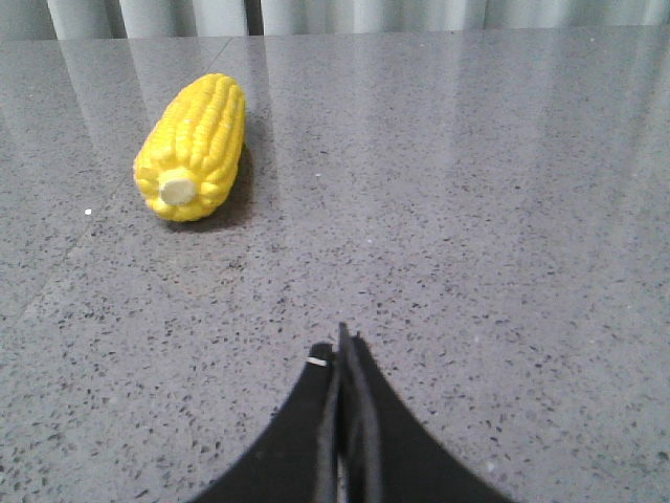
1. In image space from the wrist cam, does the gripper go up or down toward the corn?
up
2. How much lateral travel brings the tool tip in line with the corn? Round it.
left: 7 centimeters
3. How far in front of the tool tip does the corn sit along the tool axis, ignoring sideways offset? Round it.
15 centimeters
